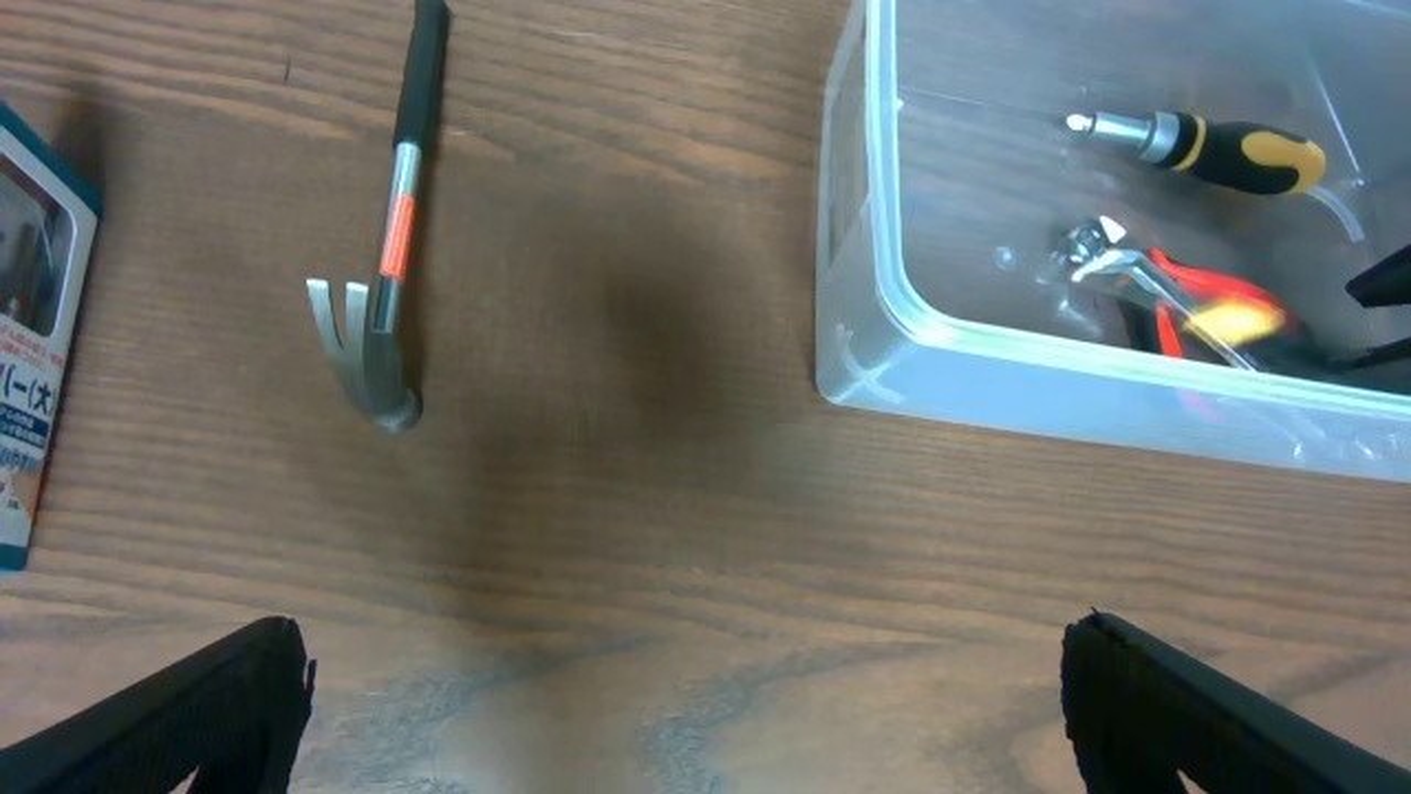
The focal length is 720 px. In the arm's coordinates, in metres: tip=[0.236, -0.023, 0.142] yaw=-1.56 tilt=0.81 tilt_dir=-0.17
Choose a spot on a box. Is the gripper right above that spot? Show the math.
Box: pixel (34, 331)
Where the gripper would land: (622, 651)
Offset right in the image ≈ -0.190 m
Offset up in the image ≈ 0.093 m
Image right, in the arm's axes = (cos(yaw), sin(yaw)) = (cos(-1.56), sin(-1.56)) = (0.011, -1.000)
Image up, in the arm's axes = (-sin(yaw), cos(yaw)) = (1.000, 0.011)
Move = offset right × image right + offset up × image up = -0.190 × (0.011, -1.000) + 0.093 × (1.000, 0.011) = (0.091, 0.191) m
Goal = tip + move = (0.236, -0.023) + (0.091, 0.191) = (0.327, 0.168) m
Distance to move = √(0.091² + 0.191²) = 0.212 m
Lined up (within 0.02 m)? 0.212 ≥ 0.02, so no
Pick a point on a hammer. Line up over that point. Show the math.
Hammer: pixel (402, 221)
Where the gripper would land: (622, 651)
Offset right in the image ≈ -0.084 m
Offset up in the image ≈ 0.140 m
Image right, in the arm's axes = (cos(yaw), sin(yaw)) = (cos(-1.56), sin(-1.56)) = (0.011, -1.000)
Image up, in the arm's axes = (-sin(yaw), cos(yaw)) = (1.000, 0.011)
Move = offset right × image right + offset up × image up = -0.084 × (0.011, -1.000) + 0.140 × (1.000, 0.011) = (0.139, 0.086) m
Goal = tip + move = (0.236, -0.023) + (0.139, 0.086) = (0.375, 0.063) m
Distance to move = √(0.139² + 0.086²) = 0.163 m
Lined up to begin with (within 0.02 m)? 0.163 ≥ 0.02, so no
